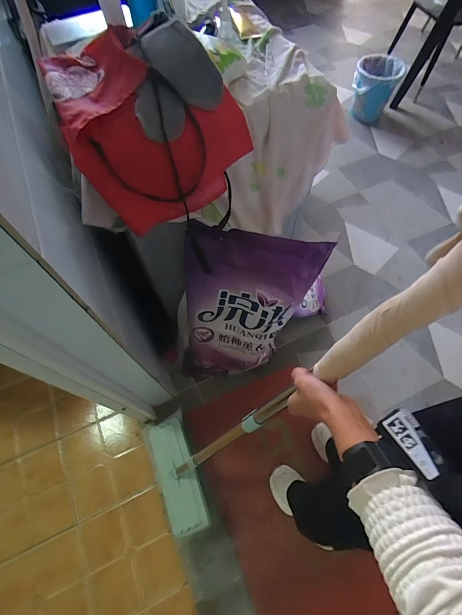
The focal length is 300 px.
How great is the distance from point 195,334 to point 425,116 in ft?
7.179

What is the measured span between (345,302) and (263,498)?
89.5 cm

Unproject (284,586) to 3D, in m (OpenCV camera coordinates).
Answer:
(0.168, 0.876, 0.955)

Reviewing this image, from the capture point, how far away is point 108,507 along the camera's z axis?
109.0 centimetres

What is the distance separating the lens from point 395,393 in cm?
122.7

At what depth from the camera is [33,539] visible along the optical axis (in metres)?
1.048

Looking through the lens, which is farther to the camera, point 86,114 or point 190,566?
point 190,566

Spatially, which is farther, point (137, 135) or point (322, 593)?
point (322, 593)

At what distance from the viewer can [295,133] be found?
70.5cm

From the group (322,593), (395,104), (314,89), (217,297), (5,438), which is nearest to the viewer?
(314,89)

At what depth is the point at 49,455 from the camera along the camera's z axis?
1174mm

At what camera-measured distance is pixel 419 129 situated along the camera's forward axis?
1.892 meters

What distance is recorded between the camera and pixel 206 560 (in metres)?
0.978

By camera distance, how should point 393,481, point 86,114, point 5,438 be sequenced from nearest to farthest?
point 393,481 → point 86,114 → point 5,438

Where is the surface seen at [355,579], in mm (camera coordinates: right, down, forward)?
(396, 861, 965)

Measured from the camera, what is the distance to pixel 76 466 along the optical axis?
1.159 m

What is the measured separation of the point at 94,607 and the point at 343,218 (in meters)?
1.886

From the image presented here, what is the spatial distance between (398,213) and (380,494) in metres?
1.681

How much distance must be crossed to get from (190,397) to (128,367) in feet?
1.693

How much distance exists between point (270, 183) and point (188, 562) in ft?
3.846

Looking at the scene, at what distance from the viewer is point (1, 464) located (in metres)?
1.158

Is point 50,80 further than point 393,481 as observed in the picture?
Yes

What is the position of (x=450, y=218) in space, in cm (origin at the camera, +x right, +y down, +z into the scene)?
(118.2, -48.3, 164.4)
